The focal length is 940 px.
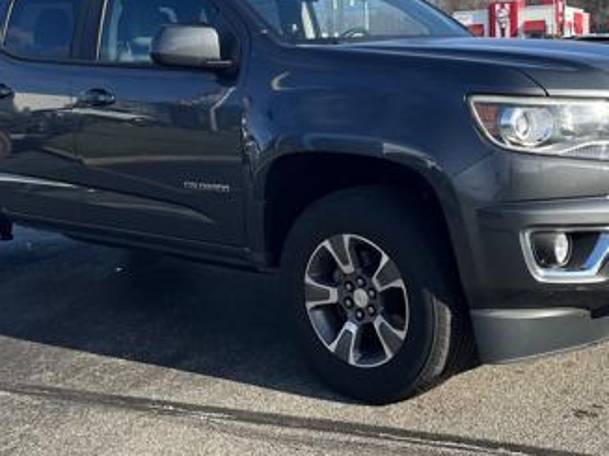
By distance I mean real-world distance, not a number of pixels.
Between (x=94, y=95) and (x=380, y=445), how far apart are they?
232cm

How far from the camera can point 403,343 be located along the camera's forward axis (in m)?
3.66

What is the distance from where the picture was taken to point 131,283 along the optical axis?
6284mm

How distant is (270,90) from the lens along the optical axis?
393 centimetres

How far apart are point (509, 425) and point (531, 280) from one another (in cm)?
66

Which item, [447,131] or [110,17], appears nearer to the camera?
[447,131]

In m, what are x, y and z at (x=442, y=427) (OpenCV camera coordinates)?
(0.53, 0.77, 3.66)

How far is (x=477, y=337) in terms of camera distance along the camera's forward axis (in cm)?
346

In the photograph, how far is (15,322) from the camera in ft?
18.2

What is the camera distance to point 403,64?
3.56 m

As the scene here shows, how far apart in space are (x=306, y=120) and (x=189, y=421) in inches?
52.1

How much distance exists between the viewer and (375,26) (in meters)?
4.67

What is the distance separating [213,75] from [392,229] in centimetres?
118

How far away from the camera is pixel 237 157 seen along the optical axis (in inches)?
161

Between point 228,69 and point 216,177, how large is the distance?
49 centimetres

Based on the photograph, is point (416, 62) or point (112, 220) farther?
point (112, 220)

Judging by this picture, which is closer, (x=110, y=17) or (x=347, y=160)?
(x=347, y=160)

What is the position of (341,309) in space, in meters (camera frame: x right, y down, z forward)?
(0.15, 0.34, 3.89)

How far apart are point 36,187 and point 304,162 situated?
1.97 metres

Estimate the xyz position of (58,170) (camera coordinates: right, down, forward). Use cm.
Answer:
(-132, -31, 504)

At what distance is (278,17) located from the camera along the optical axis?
428 centimetres
